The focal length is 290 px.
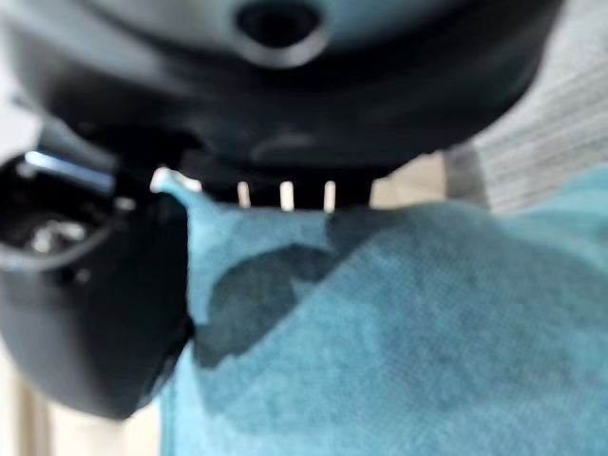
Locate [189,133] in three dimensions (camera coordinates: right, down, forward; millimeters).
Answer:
(-24, -22, 60)

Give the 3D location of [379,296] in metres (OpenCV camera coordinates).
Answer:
(0.023, 0.018, 0.087)

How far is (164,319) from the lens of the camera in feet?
0.253

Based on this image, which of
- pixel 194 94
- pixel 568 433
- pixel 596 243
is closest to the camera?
pixel 194 94

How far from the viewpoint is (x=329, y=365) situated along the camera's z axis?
0.087 meters

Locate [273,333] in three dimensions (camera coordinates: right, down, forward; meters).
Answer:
(-0.009, 0.029, 0.086)

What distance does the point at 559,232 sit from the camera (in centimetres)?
10.9

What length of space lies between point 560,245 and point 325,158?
0.093 m

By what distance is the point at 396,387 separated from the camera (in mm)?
84

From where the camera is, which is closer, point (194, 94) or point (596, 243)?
point (194, 94)

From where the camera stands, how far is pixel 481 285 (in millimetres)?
90

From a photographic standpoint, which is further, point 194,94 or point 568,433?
point 568,433

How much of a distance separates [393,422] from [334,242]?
0.055 meters

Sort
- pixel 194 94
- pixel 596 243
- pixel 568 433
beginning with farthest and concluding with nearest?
1. pixel 596 243
2. pixel 568 433
3. pixel 194 94

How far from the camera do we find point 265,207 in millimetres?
99

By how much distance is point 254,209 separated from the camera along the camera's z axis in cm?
9.6

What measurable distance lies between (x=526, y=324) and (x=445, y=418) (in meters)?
0.040

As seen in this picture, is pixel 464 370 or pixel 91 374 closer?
pixel 91 374

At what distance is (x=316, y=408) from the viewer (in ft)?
0.275

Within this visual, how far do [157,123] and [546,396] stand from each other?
0.408 ft

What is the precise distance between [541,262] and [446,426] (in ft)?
0.200

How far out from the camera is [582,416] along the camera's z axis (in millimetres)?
78

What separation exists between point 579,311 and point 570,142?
0.554 metres
